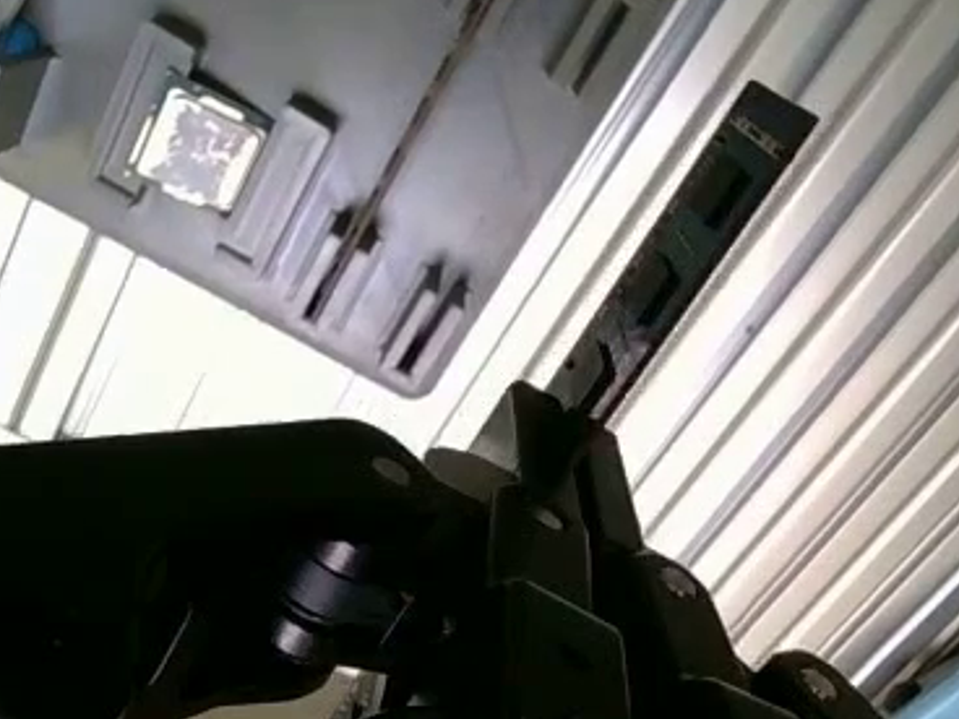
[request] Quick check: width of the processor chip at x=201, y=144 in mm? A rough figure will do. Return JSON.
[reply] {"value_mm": 34}
